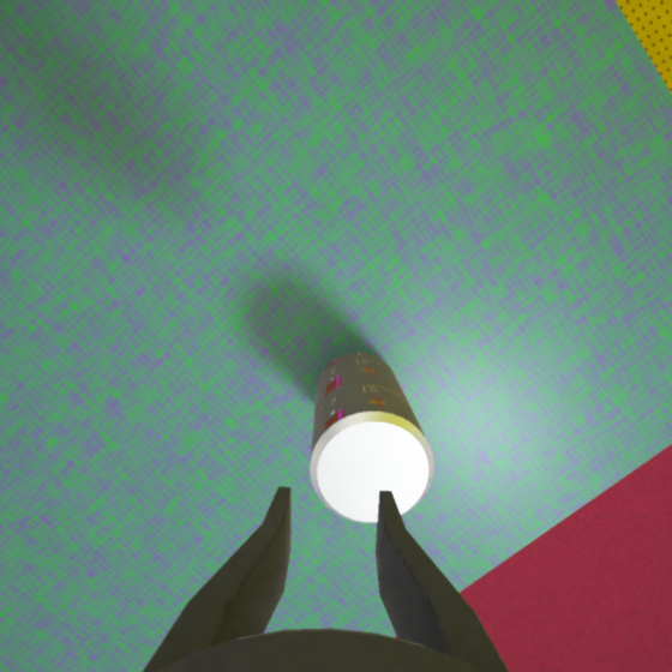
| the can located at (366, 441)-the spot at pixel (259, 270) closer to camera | the can located at (366, 441) |
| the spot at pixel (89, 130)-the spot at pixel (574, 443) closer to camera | the spot at pixel (89, 130) |
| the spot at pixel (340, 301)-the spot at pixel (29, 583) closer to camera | the spot at pixel (340, 301) |
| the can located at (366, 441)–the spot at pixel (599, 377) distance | 9.3 inches |
